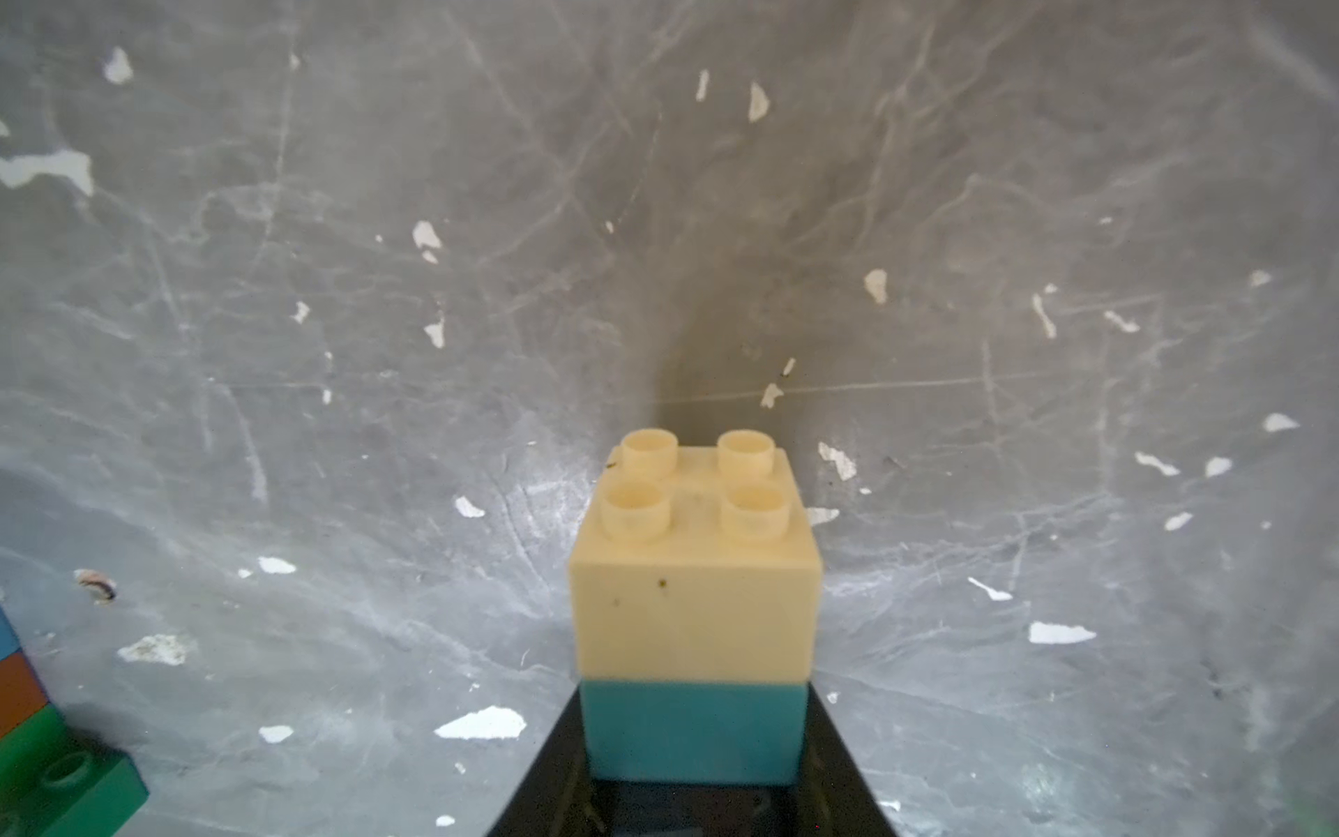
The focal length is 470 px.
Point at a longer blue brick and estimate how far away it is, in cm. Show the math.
Position in the image: (694, 734)
Edges: (585, 731), (802, 734)
Span in the image = sqrt((802 - 585)^2 + (734 - 731)^2) = 217 px
True span: about 3.2 cm
Depth = focal length * true span / span in the image = 470 * 3.2 / 217 = 6.9 cm
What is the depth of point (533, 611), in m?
0.122
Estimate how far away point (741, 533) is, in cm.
6.4
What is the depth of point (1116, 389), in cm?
10.0
